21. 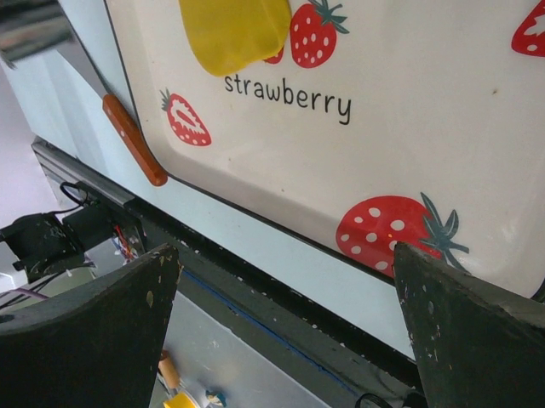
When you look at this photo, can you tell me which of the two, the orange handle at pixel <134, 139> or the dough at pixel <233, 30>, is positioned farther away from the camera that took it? The orange handle.
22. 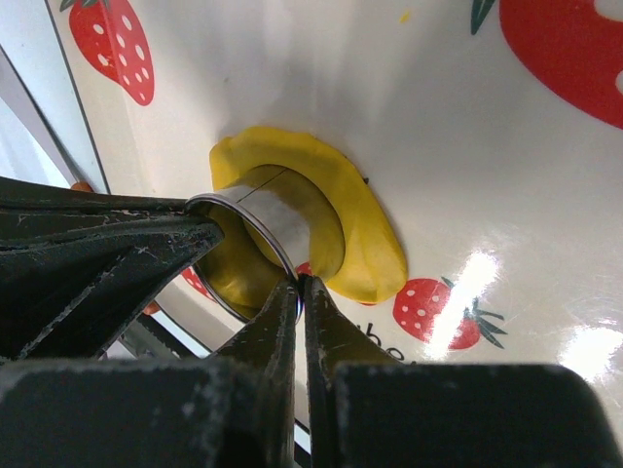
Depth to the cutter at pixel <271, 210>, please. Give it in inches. Around 5.5 inches.
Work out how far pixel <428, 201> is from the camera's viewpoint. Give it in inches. Around 5.1 inches.
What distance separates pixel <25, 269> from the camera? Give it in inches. Around 5.1 inches.
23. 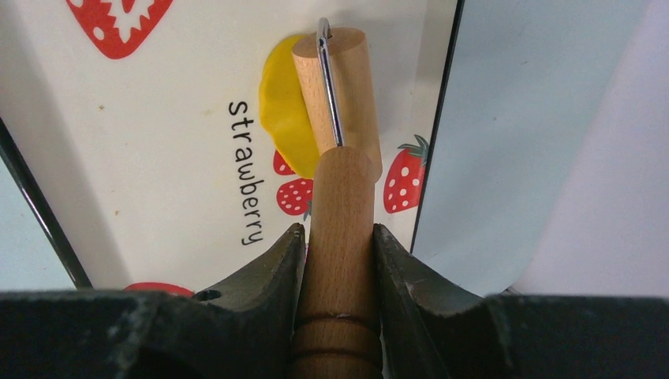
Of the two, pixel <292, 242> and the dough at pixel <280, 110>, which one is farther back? The dough at pixel <280, 110>.
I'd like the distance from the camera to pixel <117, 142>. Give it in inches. Around 6.6 inches.
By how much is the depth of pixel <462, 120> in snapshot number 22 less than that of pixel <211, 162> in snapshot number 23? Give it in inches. 3.7 inches.
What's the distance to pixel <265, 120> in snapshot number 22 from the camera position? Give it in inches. Around 6.1 inches.
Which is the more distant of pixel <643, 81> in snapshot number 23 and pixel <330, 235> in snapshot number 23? Pixel <643, 81> in snapshot number 23.
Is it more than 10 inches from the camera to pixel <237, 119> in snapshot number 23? Nope.
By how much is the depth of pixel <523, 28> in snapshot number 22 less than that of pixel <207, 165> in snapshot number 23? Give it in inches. 4.4 inches.
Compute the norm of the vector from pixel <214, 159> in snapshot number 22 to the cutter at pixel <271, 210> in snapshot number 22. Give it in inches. Around 2.1 inches.
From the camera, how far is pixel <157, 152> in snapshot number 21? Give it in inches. Around 14.9 inches.
